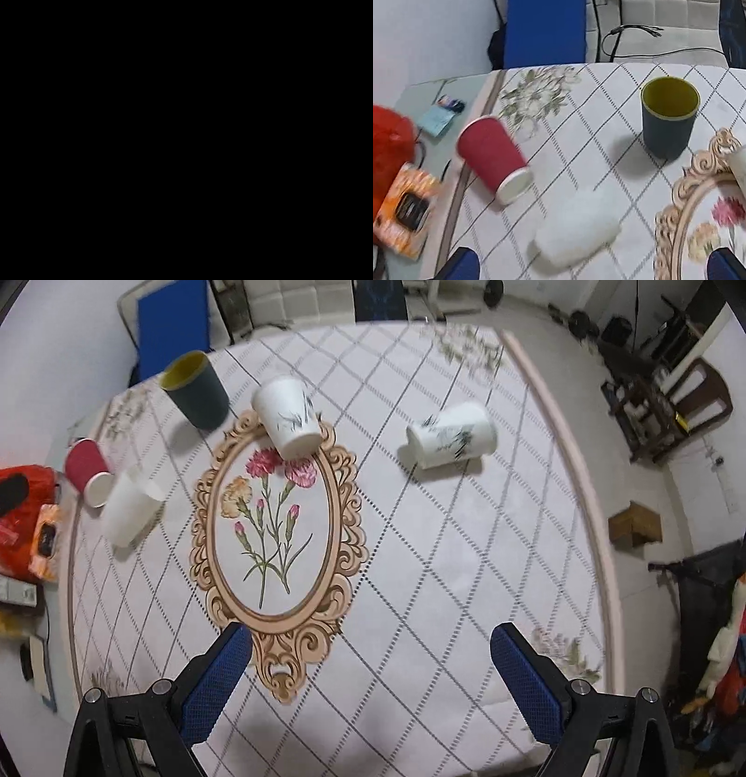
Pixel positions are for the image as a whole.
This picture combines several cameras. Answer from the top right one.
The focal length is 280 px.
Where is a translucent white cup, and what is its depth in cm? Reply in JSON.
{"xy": [578, 226], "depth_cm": 31.3}
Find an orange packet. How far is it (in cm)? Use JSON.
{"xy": [408, 208], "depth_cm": 37.1}
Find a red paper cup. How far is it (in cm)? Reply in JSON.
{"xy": [494, 154], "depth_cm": 37.1}
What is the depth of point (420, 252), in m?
0.390
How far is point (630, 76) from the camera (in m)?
0.493
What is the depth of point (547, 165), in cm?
43.2
